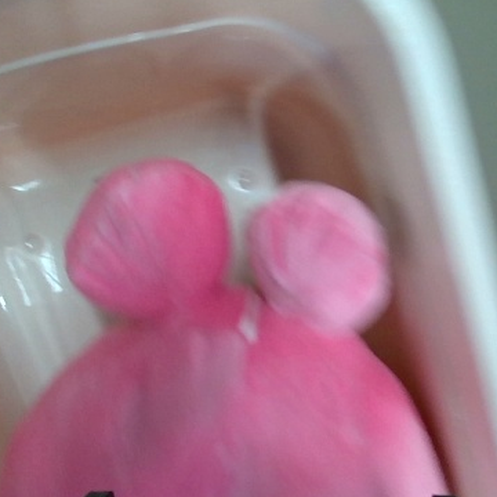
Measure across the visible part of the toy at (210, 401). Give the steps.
Physical span ≈ 14.5 cm
Edge pixels: (39, 401), (409, 401)
Span in the image = 409 − 39 = 370 px
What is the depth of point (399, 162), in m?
0.205
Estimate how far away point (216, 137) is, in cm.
27.9
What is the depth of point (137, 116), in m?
0.272
